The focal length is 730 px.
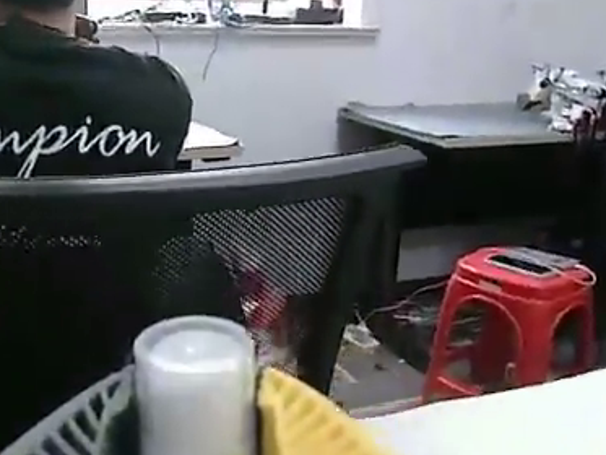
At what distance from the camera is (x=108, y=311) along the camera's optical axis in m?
0.538

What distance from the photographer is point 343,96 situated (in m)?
2.293

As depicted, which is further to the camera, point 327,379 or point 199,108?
point 199,108

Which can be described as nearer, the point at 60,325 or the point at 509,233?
the point at 60,325

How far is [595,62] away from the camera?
8.667ft

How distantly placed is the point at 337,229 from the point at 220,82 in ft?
5.300

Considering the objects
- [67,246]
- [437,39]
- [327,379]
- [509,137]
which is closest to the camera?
[67,246]

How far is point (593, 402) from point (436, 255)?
5.792 feet

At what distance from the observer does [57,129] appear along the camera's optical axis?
2.392ft

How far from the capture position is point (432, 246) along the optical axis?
90.73 inches

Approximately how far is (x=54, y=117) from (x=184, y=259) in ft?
0.942

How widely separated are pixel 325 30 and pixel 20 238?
186.6 cm

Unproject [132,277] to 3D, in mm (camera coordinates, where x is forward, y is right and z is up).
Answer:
(528, -125, -36)

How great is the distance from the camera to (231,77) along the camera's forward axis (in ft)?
6.983

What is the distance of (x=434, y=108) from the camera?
238.4 centimetres

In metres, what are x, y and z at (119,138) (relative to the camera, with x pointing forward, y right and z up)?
(0.754, -0.192, 0.093)

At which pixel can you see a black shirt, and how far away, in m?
(8, 130), 0.714 m

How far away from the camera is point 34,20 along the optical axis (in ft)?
2.455
